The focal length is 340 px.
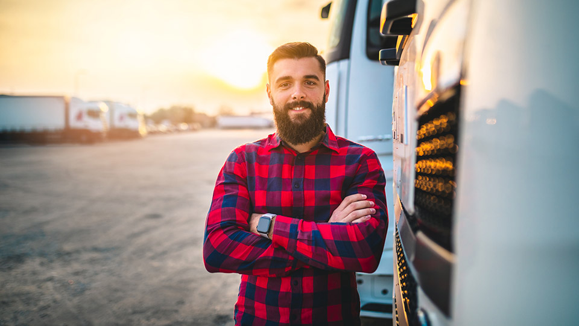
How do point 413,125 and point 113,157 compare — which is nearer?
point 413,125

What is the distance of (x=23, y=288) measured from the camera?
3.24m

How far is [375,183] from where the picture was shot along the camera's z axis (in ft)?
5.61

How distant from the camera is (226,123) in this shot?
79.1m

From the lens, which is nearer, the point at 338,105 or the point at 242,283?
the point at 242,283

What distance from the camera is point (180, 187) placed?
8375 mm

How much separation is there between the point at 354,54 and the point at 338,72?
0.61 ft

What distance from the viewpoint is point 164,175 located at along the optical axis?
33.1ft

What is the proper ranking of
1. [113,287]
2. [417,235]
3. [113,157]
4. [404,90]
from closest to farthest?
[417,235] < [404,90] < [113,287] < [113,157]

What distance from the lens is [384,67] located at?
100 inches

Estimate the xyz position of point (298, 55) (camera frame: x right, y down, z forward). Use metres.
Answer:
(0.05, -0.57, 1.83)

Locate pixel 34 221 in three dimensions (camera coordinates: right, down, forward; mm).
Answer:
(-4049, 932, 5434)

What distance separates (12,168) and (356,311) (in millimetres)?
13498

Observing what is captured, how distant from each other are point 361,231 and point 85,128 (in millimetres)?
26761

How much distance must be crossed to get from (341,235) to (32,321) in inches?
108

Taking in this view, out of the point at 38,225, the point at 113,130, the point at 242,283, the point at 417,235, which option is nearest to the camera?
the point at 417,235

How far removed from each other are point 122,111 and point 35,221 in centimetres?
2921

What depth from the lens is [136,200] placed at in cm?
696

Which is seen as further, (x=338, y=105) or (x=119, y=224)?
(x=119, y=224)

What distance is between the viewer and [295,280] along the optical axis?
5.19 feet

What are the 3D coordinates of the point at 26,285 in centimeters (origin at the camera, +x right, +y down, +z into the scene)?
(-255, 118, 332)

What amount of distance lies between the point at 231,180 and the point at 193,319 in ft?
5.29

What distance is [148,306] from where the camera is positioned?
2955mm
